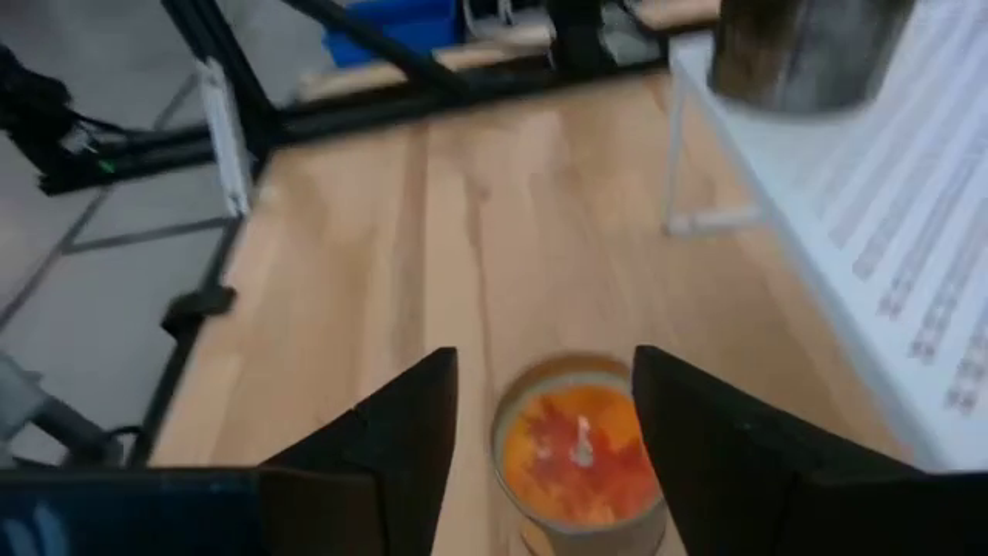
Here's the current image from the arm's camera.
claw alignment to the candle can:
Right 0.023 metres, down 0.092 metres
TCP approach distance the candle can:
0.065 metres
